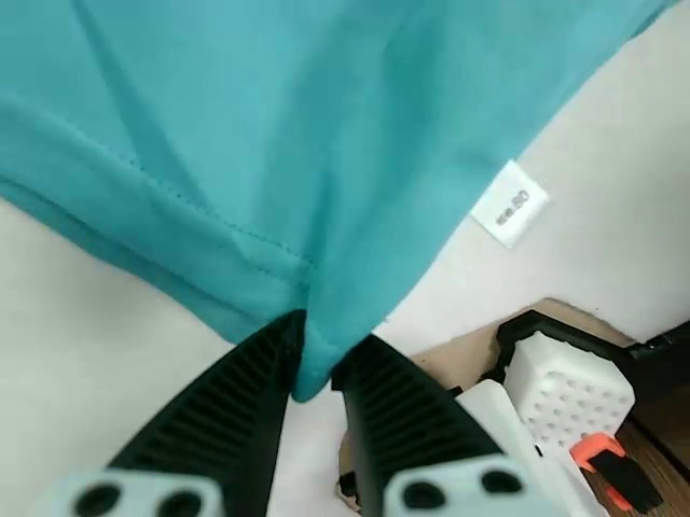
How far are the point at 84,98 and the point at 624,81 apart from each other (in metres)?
0.138

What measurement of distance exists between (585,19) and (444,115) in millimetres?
40

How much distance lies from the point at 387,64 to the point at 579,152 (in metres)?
0.066

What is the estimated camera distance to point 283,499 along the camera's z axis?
0.223 meters

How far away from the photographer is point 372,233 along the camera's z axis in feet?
0.426

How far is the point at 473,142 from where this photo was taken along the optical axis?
0.415 feet

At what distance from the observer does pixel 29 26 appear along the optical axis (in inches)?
4.06

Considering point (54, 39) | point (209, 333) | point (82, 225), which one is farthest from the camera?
point (209, 333)

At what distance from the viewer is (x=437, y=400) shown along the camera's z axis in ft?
0.321

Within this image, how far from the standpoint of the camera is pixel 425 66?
117 millimetres

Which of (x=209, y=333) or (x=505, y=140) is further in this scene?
(x=209, y=333)

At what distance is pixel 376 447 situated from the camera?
90 mm

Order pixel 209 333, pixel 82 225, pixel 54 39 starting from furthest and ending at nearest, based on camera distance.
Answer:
1. pixel 209 333
2. pixel 82 225
3. pixel 54 39

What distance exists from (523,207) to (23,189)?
139 millimetres

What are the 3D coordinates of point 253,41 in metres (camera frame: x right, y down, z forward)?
(-0.021, -0.050, 0.112)

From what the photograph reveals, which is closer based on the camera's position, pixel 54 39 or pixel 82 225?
pixel 54 39

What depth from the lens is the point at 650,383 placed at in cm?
21.1

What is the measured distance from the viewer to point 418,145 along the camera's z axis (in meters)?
0.124

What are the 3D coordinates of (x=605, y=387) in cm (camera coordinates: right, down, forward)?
(10.0, 4.9, 18.8)

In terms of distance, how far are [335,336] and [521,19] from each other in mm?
88

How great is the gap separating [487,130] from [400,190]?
2.7 cm

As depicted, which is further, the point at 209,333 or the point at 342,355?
the point at 209,333

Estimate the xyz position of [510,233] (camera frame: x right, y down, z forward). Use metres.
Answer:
(0.053, -0.008, 0.157)
